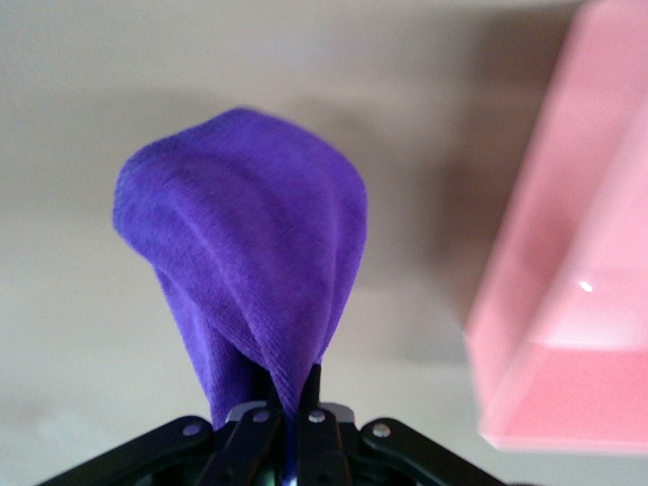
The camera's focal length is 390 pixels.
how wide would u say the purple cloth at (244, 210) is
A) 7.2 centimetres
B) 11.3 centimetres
B) 11.3 centimetres
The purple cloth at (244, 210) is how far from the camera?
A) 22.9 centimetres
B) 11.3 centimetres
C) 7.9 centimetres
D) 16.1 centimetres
D) 16.1 centimetres
